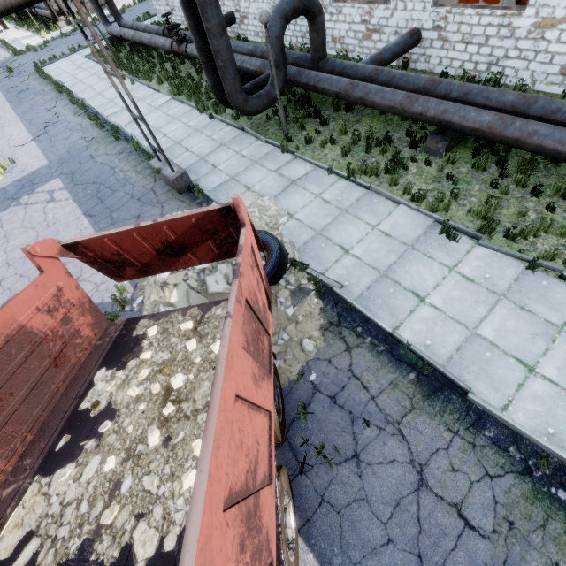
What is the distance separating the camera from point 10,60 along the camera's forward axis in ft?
87.7

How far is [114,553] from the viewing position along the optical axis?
91.7 inches

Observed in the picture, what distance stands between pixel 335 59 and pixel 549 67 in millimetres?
6421

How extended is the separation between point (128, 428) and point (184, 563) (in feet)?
8.33

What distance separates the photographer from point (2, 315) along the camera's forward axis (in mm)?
3422

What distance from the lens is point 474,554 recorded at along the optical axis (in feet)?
12.1

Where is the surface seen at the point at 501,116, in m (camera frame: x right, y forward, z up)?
(5.03, 6.50, 3.83)

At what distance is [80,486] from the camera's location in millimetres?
2830

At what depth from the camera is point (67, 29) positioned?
30.0 m

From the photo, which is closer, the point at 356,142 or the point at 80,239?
the point at 80,239

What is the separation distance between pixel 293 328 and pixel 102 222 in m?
7.72

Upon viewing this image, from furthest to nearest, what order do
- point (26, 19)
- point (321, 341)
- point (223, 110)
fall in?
point (26, 19), point (223, 110), point (321, 341)

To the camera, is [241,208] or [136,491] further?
[241,208]

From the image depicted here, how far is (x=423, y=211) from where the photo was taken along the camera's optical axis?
6.88 m

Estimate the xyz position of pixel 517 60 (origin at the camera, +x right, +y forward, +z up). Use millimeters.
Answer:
(7312, 8812, 6926)

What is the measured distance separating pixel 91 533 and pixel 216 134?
11.9 metres

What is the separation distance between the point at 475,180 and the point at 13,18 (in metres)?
67.1

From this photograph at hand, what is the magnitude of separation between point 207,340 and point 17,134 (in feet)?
64.4

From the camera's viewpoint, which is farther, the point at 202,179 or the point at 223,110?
the point at 223,110

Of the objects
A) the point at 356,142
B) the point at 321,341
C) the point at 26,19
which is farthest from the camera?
the point at 26,19

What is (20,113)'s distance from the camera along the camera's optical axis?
17.3m

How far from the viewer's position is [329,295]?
20.4ft

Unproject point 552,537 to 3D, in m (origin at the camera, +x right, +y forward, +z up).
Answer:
(3.48, 3.65, -3.28)
